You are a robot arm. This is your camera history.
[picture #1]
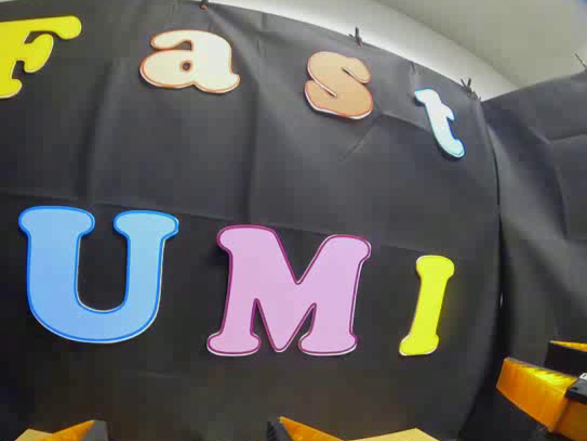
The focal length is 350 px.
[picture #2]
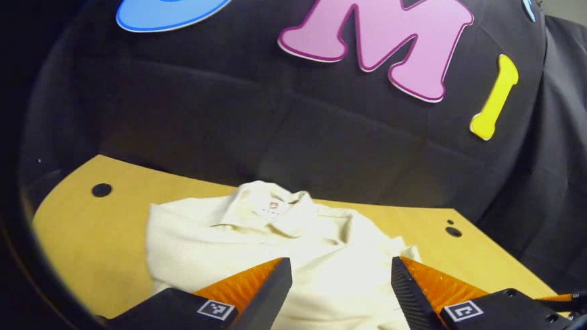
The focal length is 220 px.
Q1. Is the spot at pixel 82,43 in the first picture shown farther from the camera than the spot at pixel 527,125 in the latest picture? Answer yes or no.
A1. yes

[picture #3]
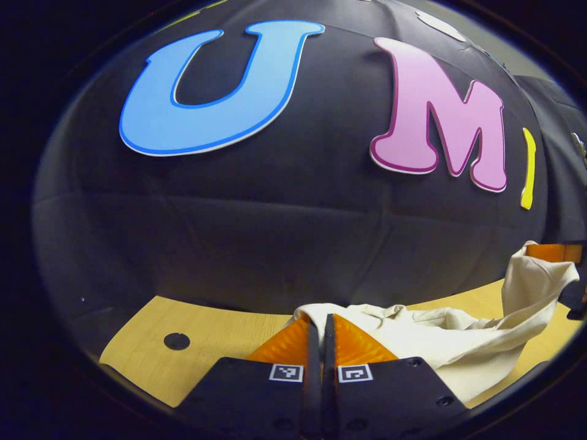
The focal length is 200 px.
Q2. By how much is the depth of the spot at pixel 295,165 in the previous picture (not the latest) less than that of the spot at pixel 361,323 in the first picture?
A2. 329 mm

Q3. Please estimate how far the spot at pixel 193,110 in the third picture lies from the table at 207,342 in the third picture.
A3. about 431 mm

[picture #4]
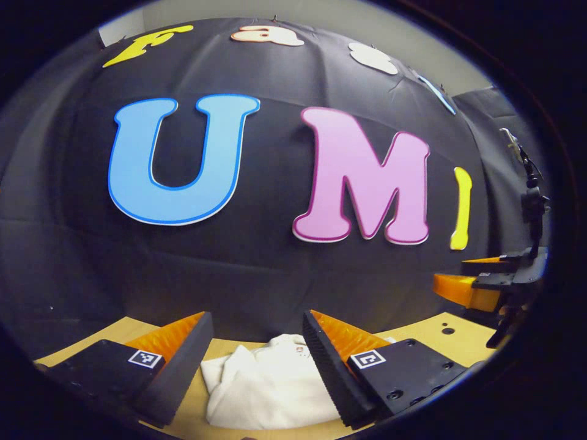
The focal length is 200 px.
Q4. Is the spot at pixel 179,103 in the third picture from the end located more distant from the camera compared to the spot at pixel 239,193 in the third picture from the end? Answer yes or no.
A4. no

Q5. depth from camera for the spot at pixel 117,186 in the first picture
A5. about 622 mm

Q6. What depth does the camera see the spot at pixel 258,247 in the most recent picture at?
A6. about 344 mm

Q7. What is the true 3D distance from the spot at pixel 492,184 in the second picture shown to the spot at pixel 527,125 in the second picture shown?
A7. about 297 mm

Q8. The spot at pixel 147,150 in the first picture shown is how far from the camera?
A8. about 655 mm

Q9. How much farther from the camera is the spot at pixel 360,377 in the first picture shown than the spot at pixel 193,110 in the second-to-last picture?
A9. 585 mm

